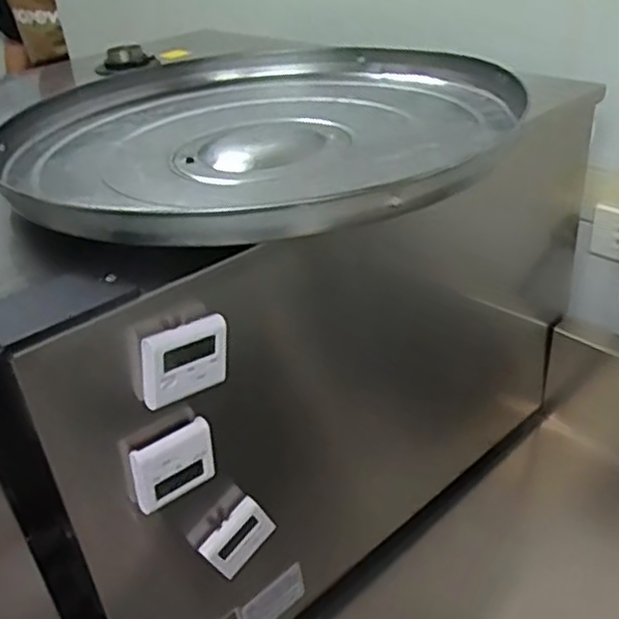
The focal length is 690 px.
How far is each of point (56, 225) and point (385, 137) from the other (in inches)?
11.93

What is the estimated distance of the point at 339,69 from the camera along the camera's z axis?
80.0 cm

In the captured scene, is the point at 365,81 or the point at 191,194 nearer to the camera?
the point at 191,194

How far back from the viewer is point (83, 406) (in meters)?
0.669

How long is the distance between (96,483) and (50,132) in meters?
0.377

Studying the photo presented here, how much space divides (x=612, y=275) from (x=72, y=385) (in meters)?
0.681

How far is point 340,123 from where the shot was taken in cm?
67.3

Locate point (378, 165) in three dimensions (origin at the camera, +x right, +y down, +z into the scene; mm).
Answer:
(60, -124, 594)

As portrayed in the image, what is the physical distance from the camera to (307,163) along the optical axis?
0.623 meters

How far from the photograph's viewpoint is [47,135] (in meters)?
0.681

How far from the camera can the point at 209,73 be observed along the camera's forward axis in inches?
31.56

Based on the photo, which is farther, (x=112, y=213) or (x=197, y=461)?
(x=197, y=461)

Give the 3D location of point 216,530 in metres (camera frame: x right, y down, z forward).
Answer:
(-0.075, 0.177, 0.553)

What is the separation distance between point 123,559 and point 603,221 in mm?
729

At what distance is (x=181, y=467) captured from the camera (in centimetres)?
48.7

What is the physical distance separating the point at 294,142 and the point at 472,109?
0.563 ft

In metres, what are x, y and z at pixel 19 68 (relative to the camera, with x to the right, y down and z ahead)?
(-0.955, -0.791, 2.267)

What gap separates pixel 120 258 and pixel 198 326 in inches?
7.15

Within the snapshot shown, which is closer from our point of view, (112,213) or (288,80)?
(112,213)

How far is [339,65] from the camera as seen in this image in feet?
2.638

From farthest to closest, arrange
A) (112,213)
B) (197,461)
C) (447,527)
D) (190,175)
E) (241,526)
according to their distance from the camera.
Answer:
(447,527)
(190,175)
(241,526)
(197,461)
(112,213)

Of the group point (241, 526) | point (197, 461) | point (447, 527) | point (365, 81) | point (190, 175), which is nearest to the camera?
point (197, 461)

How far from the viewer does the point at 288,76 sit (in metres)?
0.810
